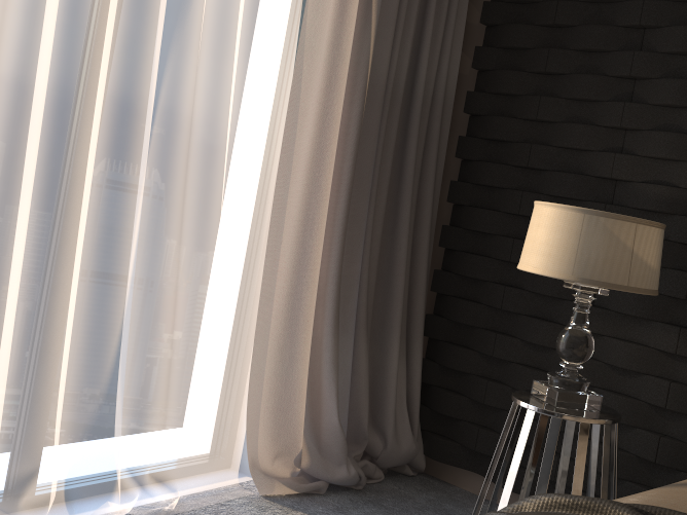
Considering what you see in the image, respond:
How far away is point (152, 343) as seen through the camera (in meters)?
3.01

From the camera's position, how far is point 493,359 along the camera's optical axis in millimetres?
3745

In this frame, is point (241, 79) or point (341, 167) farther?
point (341, 167)

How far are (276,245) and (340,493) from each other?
1.02 meters

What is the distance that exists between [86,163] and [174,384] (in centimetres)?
87

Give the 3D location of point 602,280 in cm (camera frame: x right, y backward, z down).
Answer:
(77, -264, 7)

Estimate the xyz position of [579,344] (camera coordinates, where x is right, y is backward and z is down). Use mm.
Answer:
(750, -2823, 281)

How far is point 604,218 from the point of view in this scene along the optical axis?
2646mm

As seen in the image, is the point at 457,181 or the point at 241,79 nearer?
the point at 241,79

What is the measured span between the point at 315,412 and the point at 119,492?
84 cm

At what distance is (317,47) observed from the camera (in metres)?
3.29

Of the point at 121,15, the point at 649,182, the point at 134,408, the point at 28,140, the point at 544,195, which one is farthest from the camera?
the point at 544,195

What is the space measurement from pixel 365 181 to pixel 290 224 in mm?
385

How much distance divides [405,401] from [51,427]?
153 centimetres

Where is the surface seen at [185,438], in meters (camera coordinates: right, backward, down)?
(-0.53, -3.23, 0.62)

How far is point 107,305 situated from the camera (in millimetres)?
2826

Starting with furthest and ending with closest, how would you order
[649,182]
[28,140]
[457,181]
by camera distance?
[457,181], [649,182], [28,140]

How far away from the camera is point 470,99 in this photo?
12.8ft

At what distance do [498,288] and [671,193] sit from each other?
2.79 feet

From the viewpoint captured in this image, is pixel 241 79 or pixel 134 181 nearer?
pixel 134 181

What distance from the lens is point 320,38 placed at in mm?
3287

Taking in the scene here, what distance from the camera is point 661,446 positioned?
3120 mm

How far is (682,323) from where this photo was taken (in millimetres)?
3140
